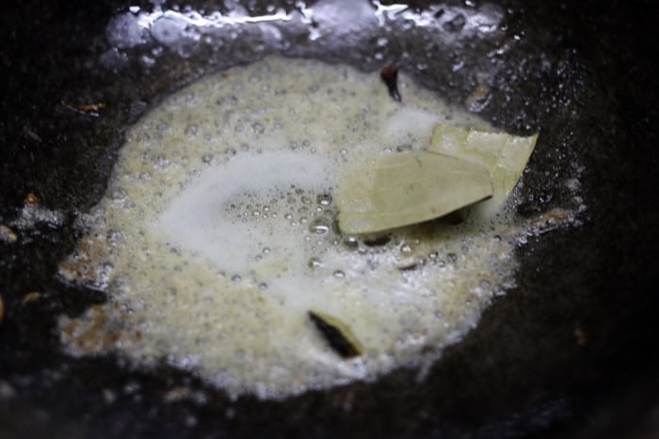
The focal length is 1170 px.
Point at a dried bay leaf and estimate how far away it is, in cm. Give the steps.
Position in the image: (408, 190)
Endpoints: (338, 205), (489, 173)
Size in the image = sqrt((489 - 338)^2 + (205 - 173)^2) = 154 px
Actual size ≈ 4.2 cm
Depth = focal length * actual size / size in the image = 1170 * 4.2 / 154 = 31.9 cm
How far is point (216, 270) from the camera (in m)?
0.31
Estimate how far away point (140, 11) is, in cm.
36.8
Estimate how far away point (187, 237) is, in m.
0.32
